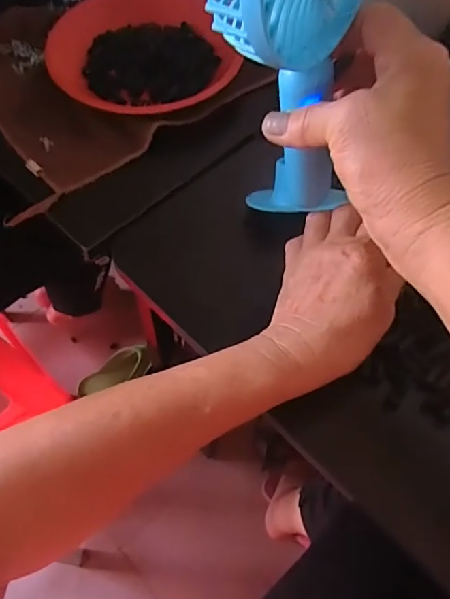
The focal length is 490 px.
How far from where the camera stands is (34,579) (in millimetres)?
879

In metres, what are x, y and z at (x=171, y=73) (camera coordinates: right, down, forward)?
(-0.055, -0.231, 0.522)

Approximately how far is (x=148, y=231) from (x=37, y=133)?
15.1 cm

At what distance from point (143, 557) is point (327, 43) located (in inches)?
38.47

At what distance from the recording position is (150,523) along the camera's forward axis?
0.990 meters

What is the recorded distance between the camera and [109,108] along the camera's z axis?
495 millimetres

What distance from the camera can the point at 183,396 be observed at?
28.1 centimetres

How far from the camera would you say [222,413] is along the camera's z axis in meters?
0.285

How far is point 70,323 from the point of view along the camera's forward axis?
1.214 metres

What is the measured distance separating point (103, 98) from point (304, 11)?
308 millimetres

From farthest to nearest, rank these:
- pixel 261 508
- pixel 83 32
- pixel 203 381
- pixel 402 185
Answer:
pixel 261 508 > pixel 83 32 > pixel 203 381 > pixel 402 185

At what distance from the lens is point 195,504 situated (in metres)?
1.007

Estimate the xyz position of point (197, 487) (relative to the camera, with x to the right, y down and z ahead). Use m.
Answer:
(-0.060, 0.405, 1.019)

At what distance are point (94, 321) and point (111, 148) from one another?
2.679 feet

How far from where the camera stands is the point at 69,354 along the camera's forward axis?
1.220 meters

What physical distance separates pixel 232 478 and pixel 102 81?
0.798 m

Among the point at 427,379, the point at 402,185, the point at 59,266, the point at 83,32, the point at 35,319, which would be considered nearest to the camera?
the point at 402,185

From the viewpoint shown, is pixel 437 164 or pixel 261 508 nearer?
pixel 437 164

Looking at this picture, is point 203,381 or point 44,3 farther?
point 44,3

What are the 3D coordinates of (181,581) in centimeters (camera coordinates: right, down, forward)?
(-8.8, 57.0, 94.1)

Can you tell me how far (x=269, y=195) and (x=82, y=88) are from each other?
238mm

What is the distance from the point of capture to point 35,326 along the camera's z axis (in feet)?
4.022

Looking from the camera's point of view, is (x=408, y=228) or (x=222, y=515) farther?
(x=222, y=515)
